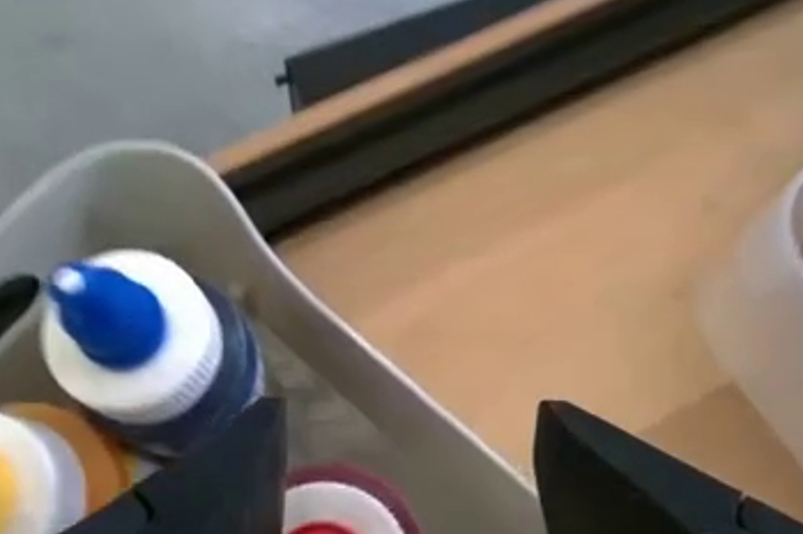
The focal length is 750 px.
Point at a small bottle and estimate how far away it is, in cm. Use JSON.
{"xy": [153, 360], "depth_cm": 11.8}
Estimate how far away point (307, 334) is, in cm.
18.6
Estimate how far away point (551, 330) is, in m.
0.221
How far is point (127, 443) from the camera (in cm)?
13.6
